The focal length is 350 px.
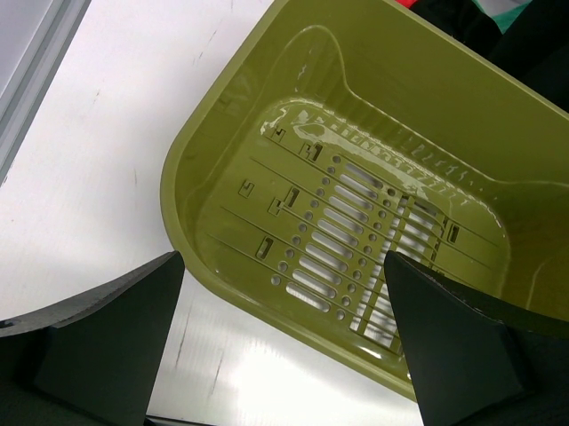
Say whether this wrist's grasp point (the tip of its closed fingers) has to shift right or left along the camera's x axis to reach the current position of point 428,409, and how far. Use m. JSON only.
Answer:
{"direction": "right", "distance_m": 0.045}

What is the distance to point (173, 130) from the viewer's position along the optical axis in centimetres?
39.4

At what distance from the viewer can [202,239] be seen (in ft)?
1.144

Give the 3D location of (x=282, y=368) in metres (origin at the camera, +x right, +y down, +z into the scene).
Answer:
(-0.005, 0.154, 0.357)

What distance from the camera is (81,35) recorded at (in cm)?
40.0

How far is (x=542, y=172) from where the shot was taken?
1.167ft

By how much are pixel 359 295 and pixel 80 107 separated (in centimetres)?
36.8

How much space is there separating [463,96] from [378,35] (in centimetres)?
9.8

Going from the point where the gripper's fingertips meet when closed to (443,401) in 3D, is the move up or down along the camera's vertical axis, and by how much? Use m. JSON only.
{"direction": "down", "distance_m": 0.034}

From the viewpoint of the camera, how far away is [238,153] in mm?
377

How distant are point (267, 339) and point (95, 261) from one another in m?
0.189

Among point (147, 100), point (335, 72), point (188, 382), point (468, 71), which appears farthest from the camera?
point (147, 100)

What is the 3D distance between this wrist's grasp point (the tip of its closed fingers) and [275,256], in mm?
220

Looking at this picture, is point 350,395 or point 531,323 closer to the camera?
point 531,323

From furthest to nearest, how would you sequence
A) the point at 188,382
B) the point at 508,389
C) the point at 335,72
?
the point at 335,72 → the point at 188,382 → the point at 508,389

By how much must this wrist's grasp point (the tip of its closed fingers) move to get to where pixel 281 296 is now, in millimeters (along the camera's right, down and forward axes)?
(-4, 64, 210)

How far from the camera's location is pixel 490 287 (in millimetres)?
411

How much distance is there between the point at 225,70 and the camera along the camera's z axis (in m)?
0.239

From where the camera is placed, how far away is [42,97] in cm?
37.6

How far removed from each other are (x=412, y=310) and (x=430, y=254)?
31.8 cm

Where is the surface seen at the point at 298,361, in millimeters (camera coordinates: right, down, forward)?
(12, 149, 362)

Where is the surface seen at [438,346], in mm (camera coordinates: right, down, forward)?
(43, 36, 98)

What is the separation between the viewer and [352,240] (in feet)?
1.294

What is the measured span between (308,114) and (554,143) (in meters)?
0.246

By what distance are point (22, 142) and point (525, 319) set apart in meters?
0.445

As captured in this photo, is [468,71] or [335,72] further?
[335,72]

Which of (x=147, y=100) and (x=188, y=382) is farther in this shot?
(x=147, y=100)
